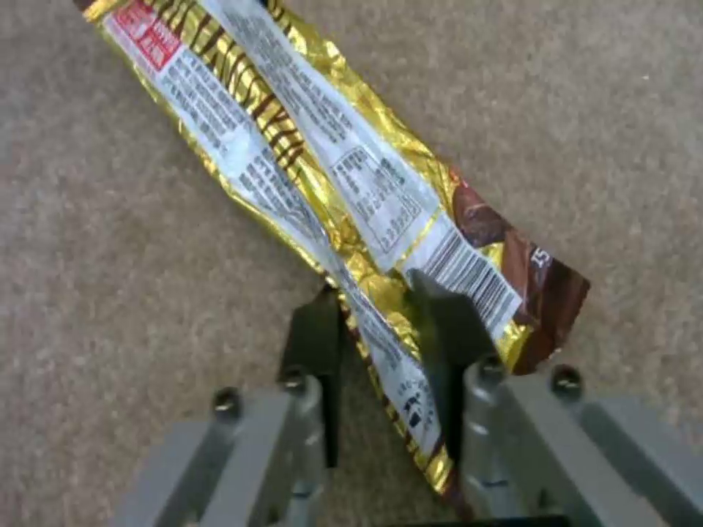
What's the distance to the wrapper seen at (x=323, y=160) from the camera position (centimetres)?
12.6 centimeters
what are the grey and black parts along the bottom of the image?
Those are the gripper's two fingers and their linkages.
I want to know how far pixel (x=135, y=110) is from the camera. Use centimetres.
15.1 centimeters
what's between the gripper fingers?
One end of a gold and brown snack wrapper is between the fingers.
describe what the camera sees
A crinkled gold, white and brown wrapper with small print and a barcode lies on a beige-brown carpet-like surface, with part of it between two dark gripper fingers.
